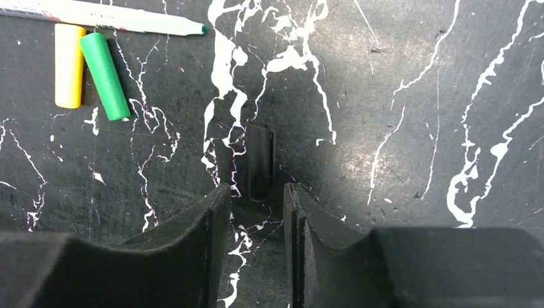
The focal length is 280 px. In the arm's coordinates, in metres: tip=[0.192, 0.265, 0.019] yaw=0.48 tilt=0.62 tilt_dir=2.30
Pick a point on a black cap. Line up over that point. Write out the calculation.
Black cap: at (259, 161)
Where the gripper would land: (258, 186)
Error right in the picture ≈ 0.001 m
Error up in the picture ≈ 0.015 m
Picture right, in the arm's axes = (cos(yaw), sin(yaw)) = (cos(0.48), sin(0.48)) = (0.887, 0.462)
Picture up, in the arm's axes = (-sin(yaw), cos(yaw)) = (-0.462, 0.887)
Move = error right * picture right + error up * picture up = 0.001 * (0.887, 0.462) + 0.015 * (-0.462, 0.887) = (-0.006, 0.014) m
Goal = tip + move = (0.192, 0.265) + (-0.006, 0.014) = (0.186, 0.279) m
Length of the move = sqrt((-0.006)^2 + 0.014^2) = 0.015 m
Lined up to begin with (within 0.02 m)? 0.015 < 0.02, so yes
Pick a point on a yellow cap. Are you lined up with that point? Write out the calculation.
Yellow cap: at (68, 64)
Where the gripper would land: (258, 186)
Error right in the picture ≈ -0.094 m
Error up in the picture ≈ 0.064 m
Picture right, in the arm's axes = (cos(yaw), sin(yaw)) = (cos(0.48), sin(0.48)) = (0.887, 0.462)
Picture up, in the arm's axes = (-sin(yaw), cos(yaw)) = (-0.462, 0.887)
Move = error right * picture right + error up * picture up = -0.094 * (0.887, 0.462) + 0.064 * (-0.462, 0.887) = (-0.113, 0.013) m
Goal = tip + move = (0.192, 0.265) + (-0.113, 0.013) = (0.079, 0.278) m
Length of the move = sqrt((-0.113)^2 + 0.013^2) = 0.114 m
Lined up (within 0.02 m)? 0.114 >= 0.02, so no
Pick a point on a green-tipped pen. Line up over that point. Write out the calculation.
Green-tipped pen: at (122, 19)
Where the gripper would land: (258, 186)
Error right in the picture ≈ -0.063 m
Error up in the picture ≈ 0.084 m
Picture right, in the arm's axes = (cos(yaw), sin(yaw)) = (cos(0.48), sin(0.48)) = (0.887, 0.462)
Picture up, in the arm's axes = (-sin(yaw), cos(yaw)) = (-0.462, 0.887)
Move = error right * picture right + error up * picture up = -0.063 * (0.887, 0.462) + 0.084 * (-0.462, 0.887) = (-0.095, 0.045) m
Goal = tip + move = (0.192, 0.265) + (-0.095, 0.045) = (0.097, 0.310) m
Length of the move = sqrt((-0.095)^2 + 0.045^2) = 0.105 m
Lined up to begin with (within 0.02 m)? 0.105 >= 0.02, so no
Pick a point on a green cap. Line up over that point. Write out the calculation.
Green cap: at (106, 76)
Where the gripper would land: (258, 186)
Error right in the picture ≈ -0.075 m
Error up in the picture ≈ 0.058 m
Picture right, in the arm's axes = (cos(yaw), sin(yaw)) = (cos(0.48), sin(0.48)) = (0.887, 0.462)
Picture up, in the arm's axes = (-sin(yaw), cos(yaw)) = (-0.462, 0.887)
Move = error right * picture right + error up * picture up = -0.075 * (0.887, 0.462) + 0.058 * (-0.462, 0.887) = (-0.093, 0.017) m
Goal = tip + move = (0.192, 0.265) + (-0.093, 0.017) = (0.099, 0.282) m
Length of the move = sqrt((-0.093)^2 + 0.017^2) = 0.095 m
Lined up to begin with (within 0.02 m)? 0.095 >= 0.02, so no
